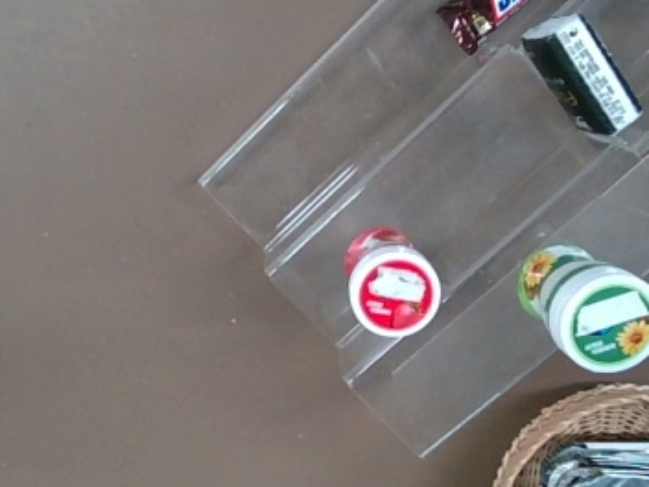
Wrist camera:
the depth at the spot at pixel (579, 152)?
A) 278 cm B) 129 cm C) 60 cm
C
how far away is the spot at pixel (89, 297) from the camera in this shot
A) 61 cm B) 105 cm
A
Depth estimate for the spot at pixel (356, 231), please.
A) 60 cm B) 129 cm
A
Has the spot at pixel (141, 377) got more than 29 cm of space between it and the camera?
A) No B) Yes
B
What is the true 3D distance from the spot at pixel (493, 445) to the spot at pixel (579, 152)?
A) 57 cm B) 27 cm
B
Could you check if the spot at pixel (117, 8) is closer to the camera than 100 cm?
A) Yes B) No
A
